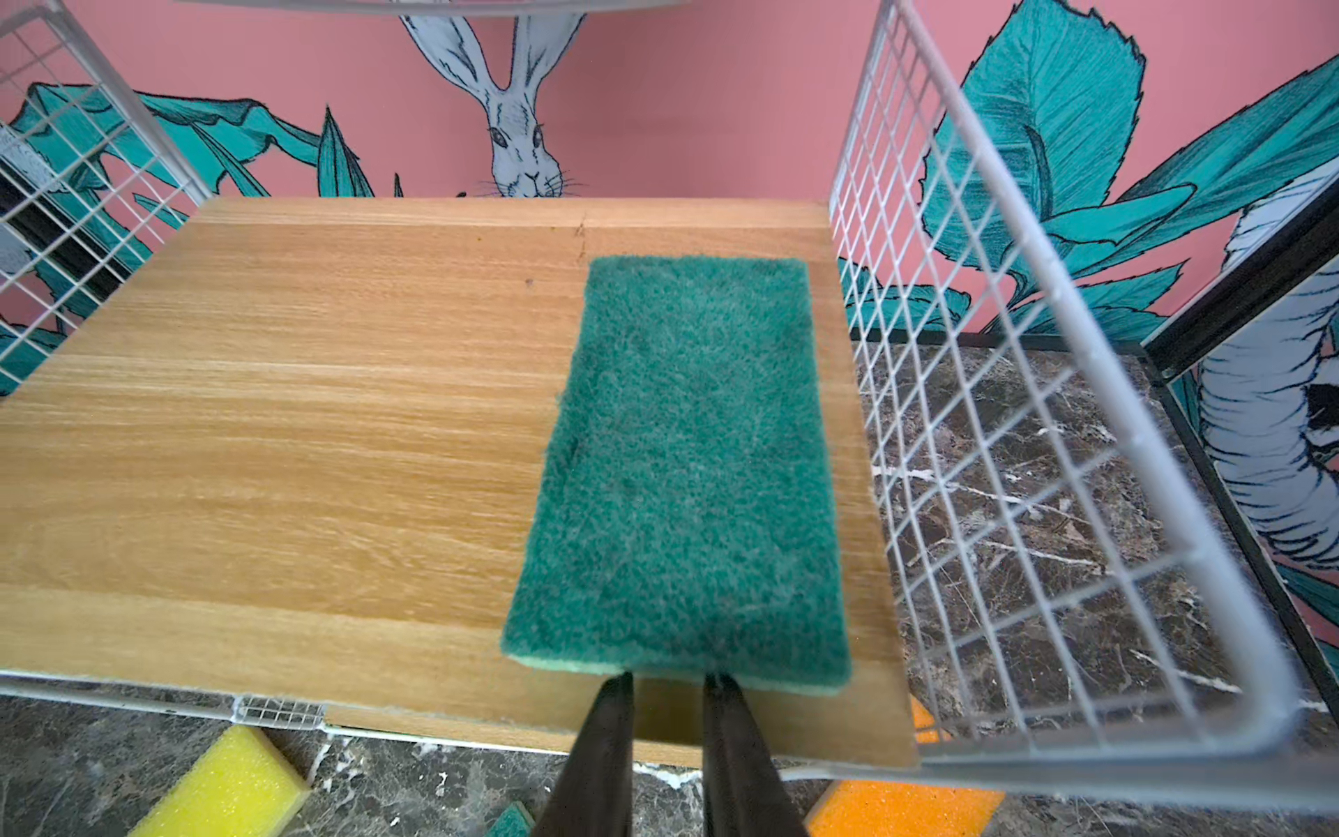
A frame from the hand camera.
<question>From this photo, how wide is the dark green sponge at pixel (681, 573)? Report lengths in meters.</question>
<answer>0.067 meters.</answer>
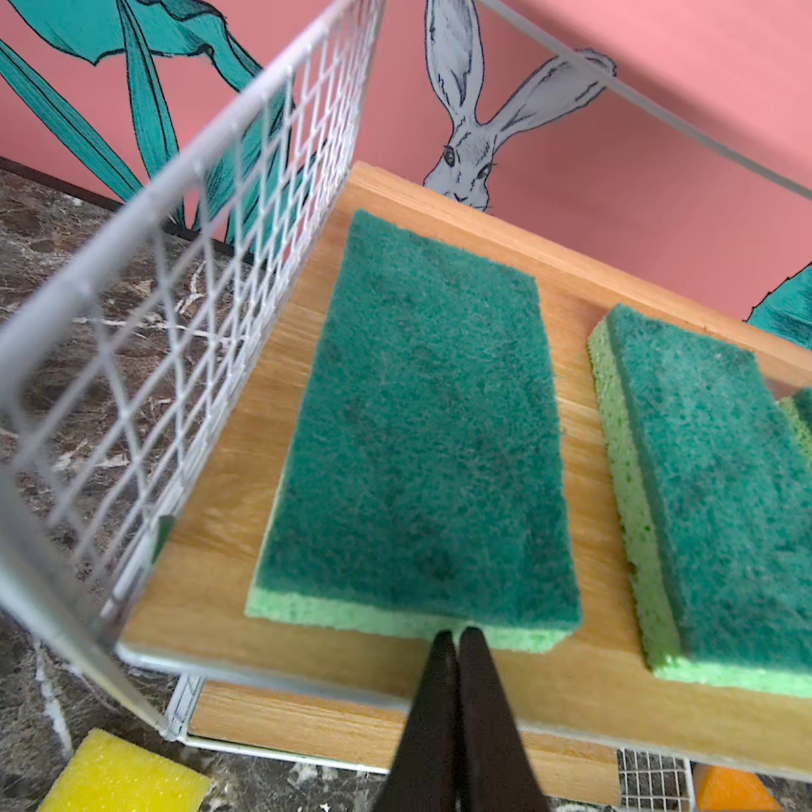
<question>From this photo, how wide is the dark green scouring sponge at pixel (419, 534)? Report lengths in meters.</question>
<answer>0.066 meters.</answer>
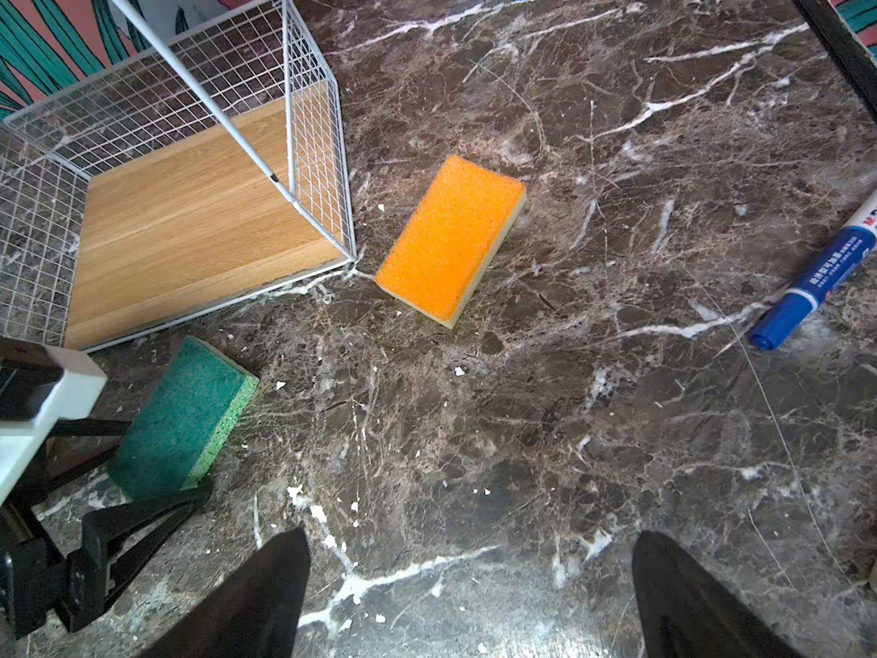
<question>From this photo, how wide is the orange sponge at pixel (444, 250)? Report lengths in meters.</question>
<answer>0.072 meters.</answer>
